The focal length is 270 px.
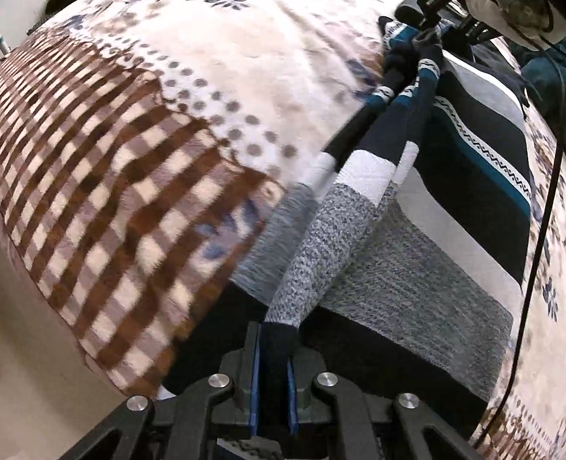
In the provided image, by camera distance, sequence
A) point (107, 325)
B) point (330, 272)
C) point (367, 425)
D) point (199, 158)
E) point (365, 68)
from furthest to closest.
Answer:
point (365, 68), point (199, 158), point (107, 325), point (330, 272), point (367, 425)

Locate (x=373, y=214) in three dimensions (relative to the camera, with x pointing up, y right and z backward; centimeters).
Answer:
(0.7, 4.0, -11.2)

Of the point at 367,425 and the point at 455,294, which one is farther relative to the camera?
the point at 455,294

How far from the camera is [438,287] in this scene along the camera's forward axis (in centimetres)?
15.5

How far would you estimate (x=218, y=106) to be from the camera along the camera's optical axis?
182 mm

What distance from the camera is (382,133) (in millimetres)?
124

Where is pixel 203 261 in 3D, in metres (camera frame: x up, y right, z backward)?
(-0.018, -0.046, -0.149)

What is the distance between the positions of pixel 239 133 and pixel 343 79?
134 mm

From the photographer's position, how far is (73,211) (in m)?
0.145

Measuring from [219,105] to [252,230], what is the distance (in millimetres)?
103

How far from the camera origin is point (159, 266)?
14.1cm

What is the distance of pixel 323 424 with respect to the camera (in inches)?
2.32

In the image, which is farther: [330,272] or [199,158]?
[199,158]

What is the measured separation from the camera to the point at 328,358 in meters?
0.135

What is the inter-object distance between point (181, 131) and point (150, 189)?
0.166 ft

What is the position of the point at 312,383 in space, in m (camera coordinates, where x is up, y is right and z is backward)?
(-0.048, 0.010, -0.072)

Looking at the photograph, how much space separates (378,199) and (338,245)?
0.096ft

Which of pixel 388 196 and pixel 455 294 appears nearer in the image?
pixel 388 196

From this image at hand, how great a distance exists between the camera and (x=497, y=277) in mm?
159

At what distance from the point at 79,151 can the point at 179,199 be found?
10.5 centimetres

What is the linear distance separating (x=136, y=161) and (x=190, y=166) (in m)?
0.040

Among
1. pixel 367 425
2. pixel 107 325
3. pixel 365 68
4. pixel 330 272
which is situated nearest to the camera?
pixel 367 425

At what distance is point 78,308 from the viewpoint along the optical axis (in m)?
0.131
